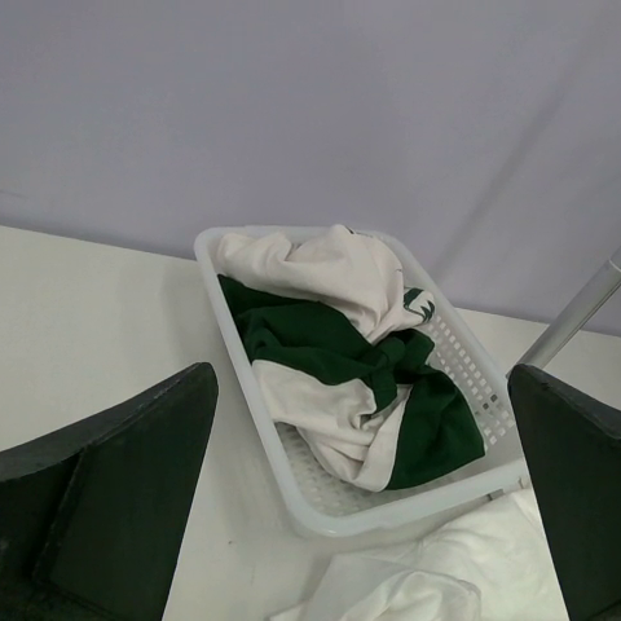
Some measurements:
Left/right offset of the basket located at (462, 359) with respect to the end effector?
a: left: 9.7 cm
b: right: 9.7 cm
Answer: b
